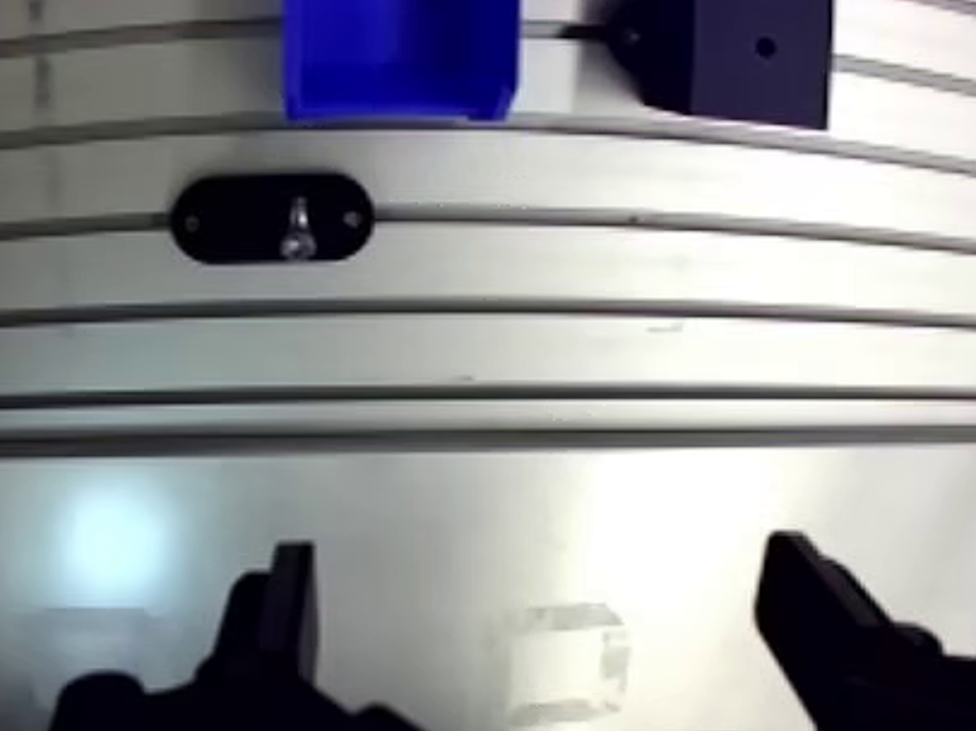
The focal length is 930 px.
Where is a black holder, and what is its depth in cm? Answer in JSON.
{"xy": [227, 220], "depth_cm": 45.6}
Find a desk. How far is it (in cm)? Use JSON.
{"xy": [450, 354], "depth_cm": 50.4}
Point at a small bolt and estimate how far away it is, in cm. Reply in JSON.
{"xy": [296, 224], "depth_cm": 43.4}
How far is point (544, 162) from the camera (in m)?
0.46
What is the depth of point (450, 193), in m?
0.47
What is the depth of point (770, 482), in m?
0.54
